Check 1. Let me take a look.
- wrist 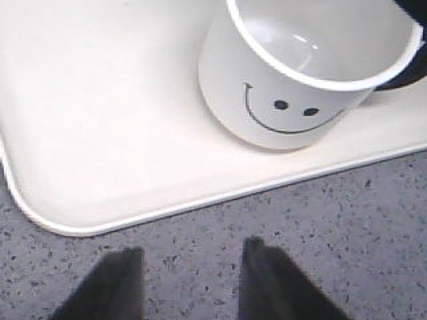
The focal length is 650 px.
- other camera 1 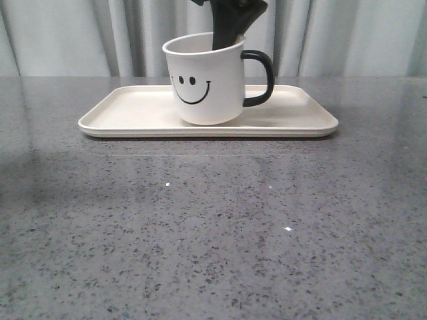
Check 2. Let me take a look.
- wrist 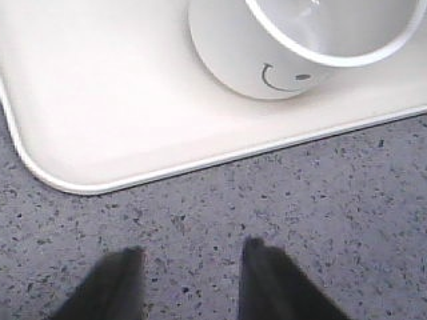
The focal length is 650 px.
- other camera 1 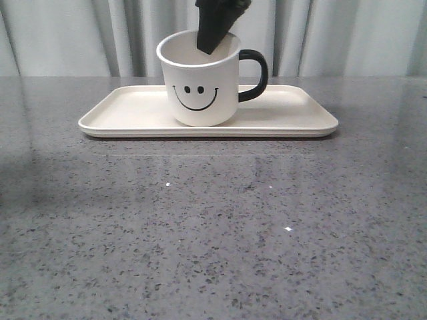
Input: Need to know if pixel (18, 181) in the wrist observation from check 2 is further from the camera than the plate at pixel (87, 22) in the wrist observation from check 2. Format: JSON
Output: {"answer": false}
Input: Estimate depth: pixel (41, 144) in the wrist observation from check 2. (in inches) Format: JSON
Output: {"answer_in": 12.2}
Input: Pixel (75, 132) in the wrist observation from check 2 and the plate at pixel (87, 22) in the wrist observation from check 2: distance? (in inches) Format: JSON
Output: {"answer_in": 2.8}
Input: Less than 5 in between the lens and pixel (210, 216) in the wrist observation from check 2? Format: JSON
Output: {"answer": false}
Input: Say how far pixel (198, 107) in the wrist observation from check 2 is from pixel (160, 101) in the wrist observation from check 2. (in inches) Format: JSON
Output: {"answer_in": 0.8}
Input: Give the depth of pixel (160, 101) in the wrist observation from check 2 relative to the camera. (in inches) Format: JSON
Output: {"answer_in": 13.4}
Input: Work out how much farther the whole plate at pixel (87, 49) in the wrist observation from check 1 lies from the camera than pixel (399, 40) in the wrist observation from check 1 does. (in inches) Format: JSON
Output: {"answer_in": 2.4}
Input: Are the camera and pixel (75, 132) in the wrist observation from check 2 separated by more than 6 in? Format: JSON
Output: {"answer": true}
